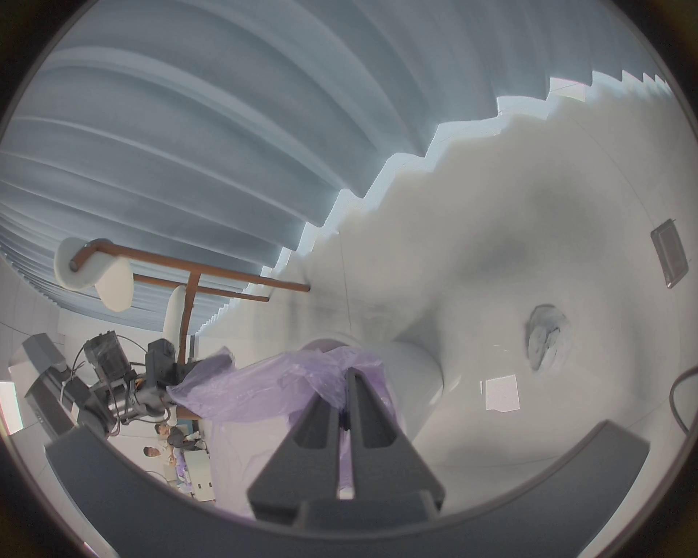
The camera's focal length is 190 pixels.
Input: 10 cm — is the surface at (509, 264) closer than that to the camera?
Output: No.
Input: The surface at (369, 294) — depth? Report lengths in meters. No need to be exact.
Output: 0.50 m.
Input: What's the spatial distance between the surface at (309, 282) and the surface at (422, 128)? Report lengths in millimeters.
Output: 599 mm.
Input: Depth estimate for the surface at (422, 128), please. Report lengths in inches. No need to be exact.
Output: 14 in.
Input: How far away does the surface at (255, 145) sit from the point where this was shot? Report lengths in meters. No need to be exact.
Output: 0.40 m.
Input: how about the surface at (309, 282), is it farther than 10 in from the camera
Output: Yes.
